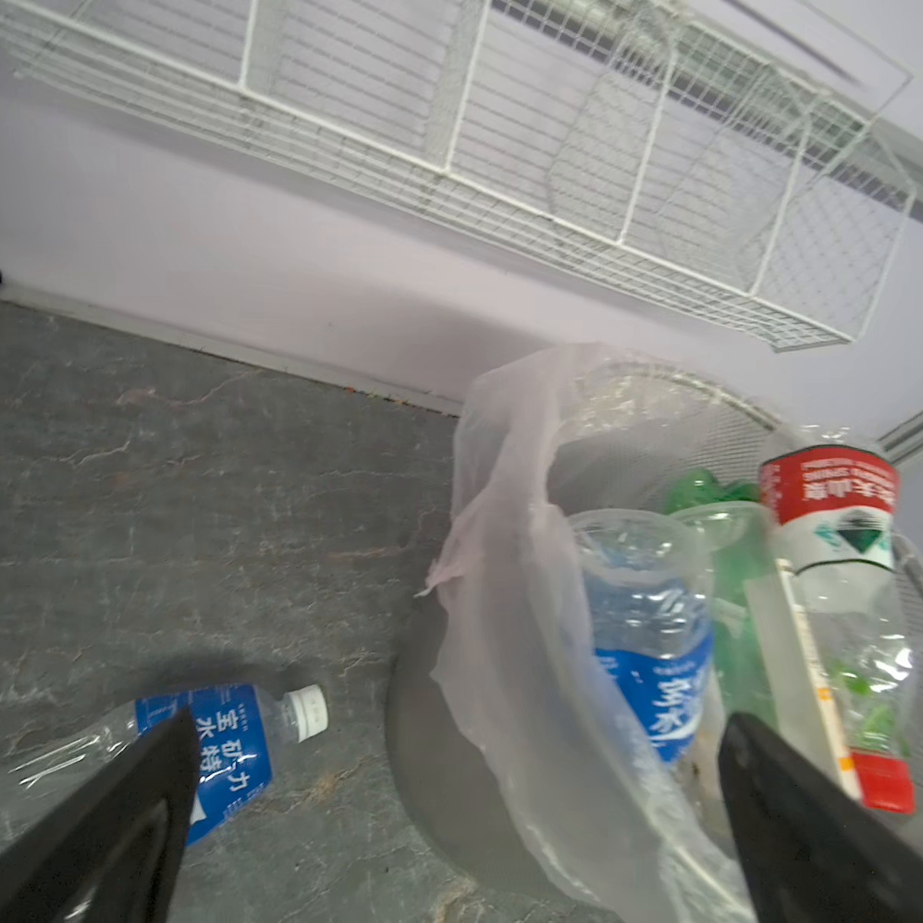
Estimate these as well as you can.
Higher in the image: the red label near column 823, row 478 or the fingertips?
the red label near column 823, row 478
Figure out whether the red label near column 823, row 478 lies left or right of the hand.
right
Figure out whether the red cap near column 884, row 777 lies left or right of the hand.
right
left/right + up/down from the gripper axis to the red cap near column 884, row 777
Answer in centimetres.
17.7 centimetres to the right, then 11.3 centimetres down
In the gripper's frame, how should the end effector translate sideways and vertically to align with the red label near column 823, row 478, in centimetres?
19.0 centimetres to the right, then 3.8 centimetres down
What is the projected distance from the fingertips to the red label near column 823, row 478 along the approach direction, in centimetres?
16.1 centimetres
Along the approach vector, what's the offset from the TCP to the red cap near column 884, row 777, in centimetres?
6.8 centimetres
